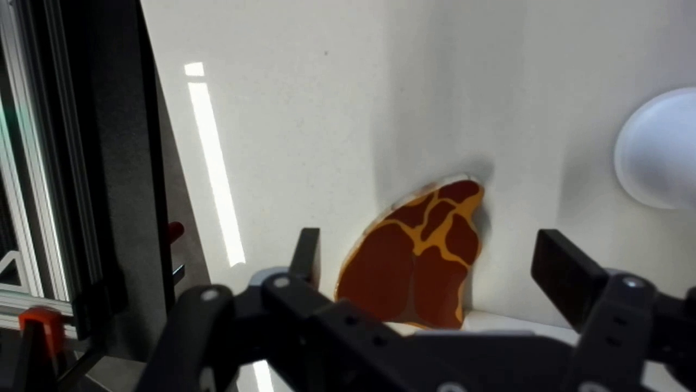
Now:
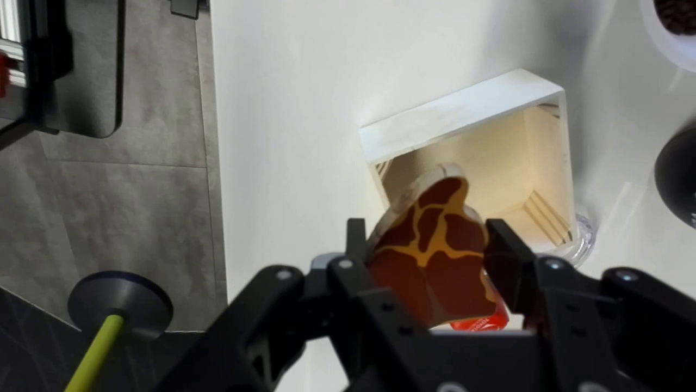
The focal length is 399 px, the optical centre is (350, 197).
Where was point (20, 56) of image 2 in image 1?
[71, 313]
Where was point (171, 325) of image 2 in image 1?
out of view
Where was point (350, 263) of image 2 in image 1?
on the gripper
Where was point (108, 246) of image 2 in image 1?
hidden
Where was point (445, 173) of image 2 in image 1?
moved
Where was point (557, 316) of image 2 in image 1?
on the gripper
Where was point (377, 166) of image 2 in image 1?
out of view
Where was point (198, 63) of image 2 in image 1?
hidden
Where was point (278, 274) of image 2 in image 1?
on the gripper
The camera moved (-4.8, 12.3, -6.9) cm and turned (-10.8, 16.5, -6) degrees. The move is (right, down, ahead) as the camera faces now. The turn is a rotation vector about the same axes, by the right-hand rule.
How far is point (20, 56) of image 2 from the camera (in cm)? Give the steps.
In image 1: (71, 313)
Lens distortion: small
Corrected for the turn = (71, 313) rotated by (10.8, -16.5, 6) degrees = (-145, 213)
Parallax in x = -145 - 20 = -165 px
Pixels from centre = -145 - 350 = -495 px
Depth = (focal length · move right - pixels from centre · move ahead) / parallax = (399 · (-4.8) - (-495) · (-6.9)) / (-165) = (-1915.2 - 3415.5) / (-165) = -5330.7 / (-165) = 32.3 cm
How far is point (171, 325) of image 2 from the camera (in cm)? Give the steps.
In image 1: out of view, so can't triangulate
Depth ≈ 159.9 cm
